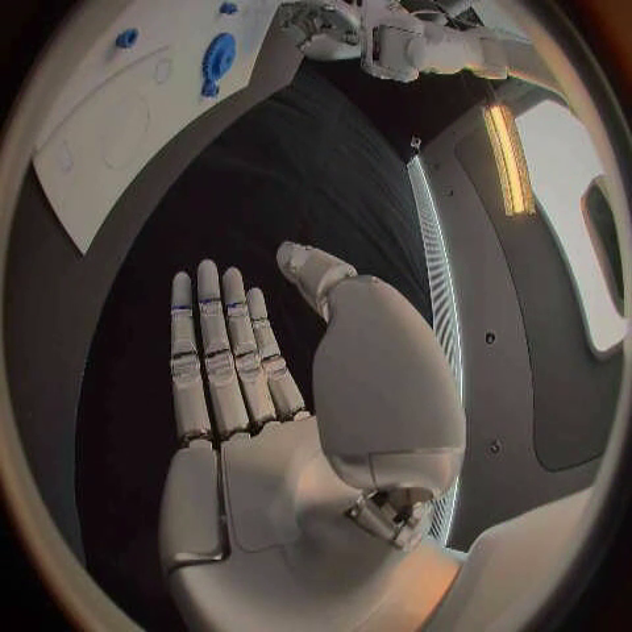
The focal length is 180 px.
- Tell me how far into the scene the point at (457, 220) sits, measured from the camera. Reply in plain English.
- About 1.52 m from the camera.
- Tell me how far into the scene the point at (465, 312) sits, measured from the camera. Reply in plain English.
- About 1.31 m from the camera.
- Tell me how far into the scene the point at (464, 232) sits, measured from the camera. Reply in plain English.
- About 1.44 m from the camera.
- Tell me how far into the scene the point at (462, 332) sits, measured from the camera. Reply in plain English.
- About 1.30 m from the camera.
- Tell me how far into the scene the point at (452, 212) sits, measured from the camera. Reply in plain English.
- About 1.59 m from the camera.
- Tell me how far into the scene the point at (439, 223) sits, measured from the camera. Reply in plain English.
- About 1.74 m from the camera.
